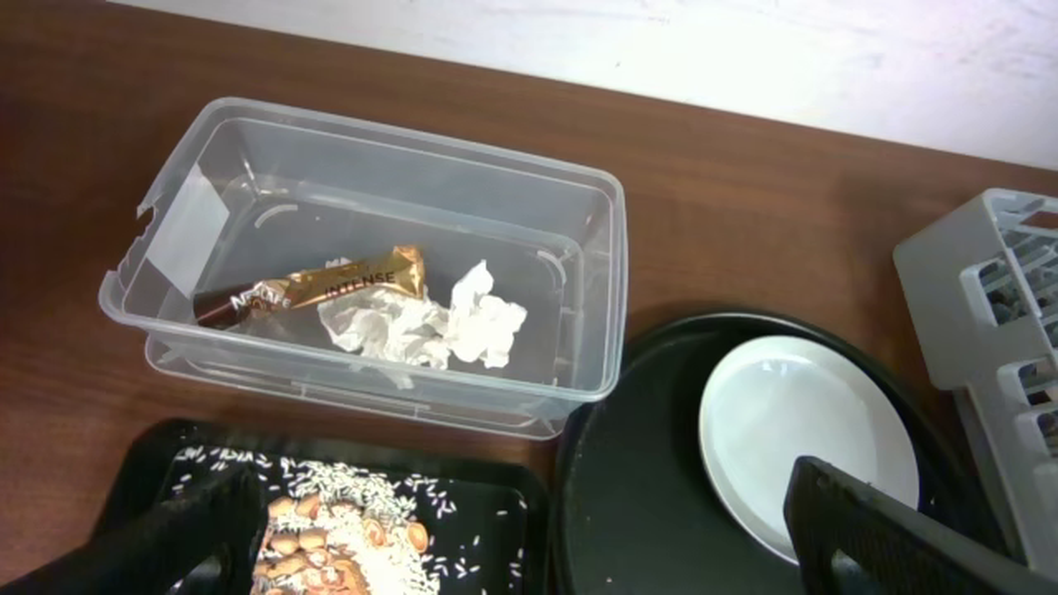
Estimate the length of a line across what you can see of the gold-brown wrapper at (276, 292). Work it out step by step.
Physical size ≈ 16.5 cm
Edges: (193, 305), (423, 270)
Size in the image = √((423 − 193)² + (305 − 270)²) = 233 px
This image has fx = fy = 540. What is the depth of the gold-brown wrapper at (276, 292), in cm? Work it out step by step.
Distance = focal length × physical size ÷ size in the image = 540 × 16.5 ÷ 233 = 38.2 cm
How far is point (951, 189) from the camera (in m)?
0.64
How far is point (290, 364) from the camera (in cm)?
35.3
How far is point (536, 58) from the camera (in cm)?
59.5
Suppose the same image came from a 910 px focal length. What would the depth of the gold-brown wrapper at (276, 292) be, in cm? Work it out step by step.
Distance = focal length × physical size ÷ size in the image = 910 × 16.5 ÷ 233 = 64.4 cm
